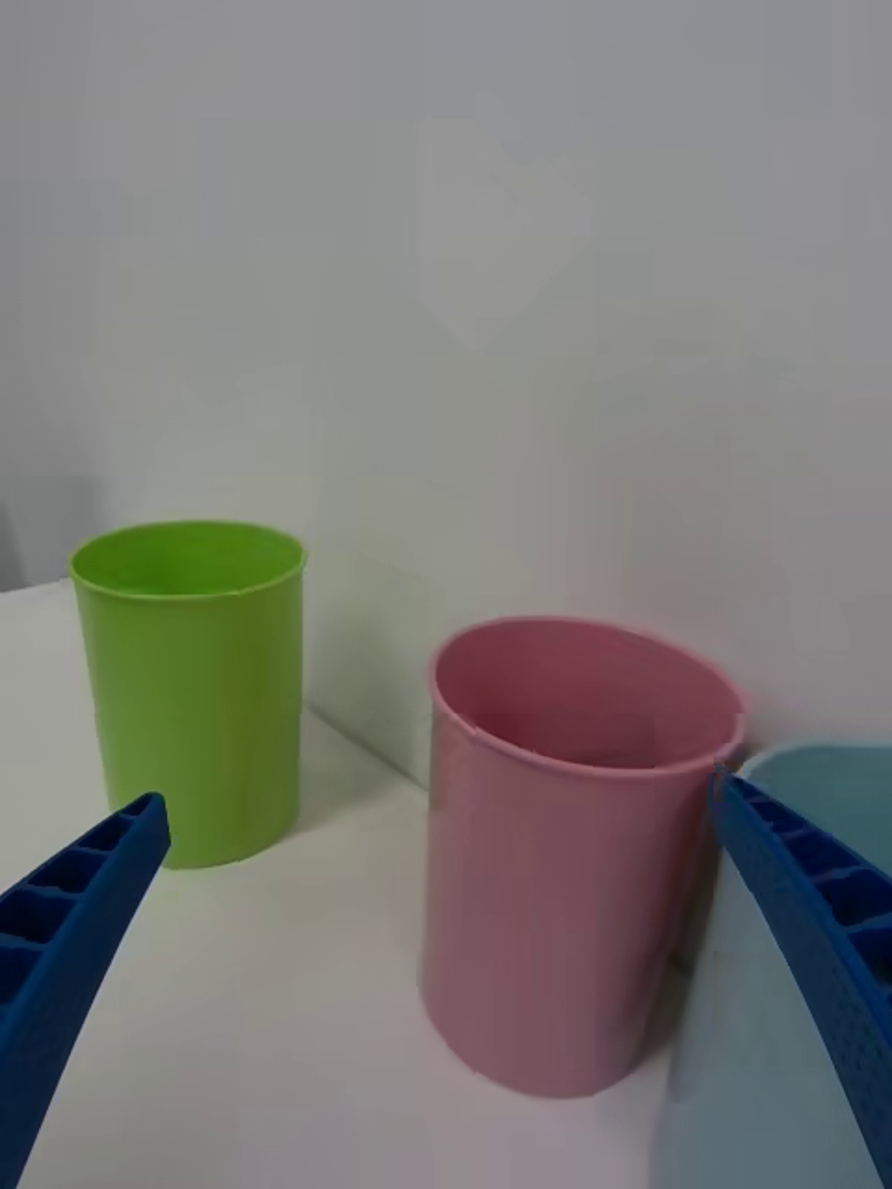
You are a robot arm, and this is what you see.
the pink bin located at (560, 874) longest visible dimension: 10.6 inches
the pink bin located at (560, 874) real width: 5.6 inches
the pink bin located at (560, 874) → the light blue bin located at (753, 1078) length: 4.2 inches
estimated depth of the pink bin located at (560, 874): 13.4 inches
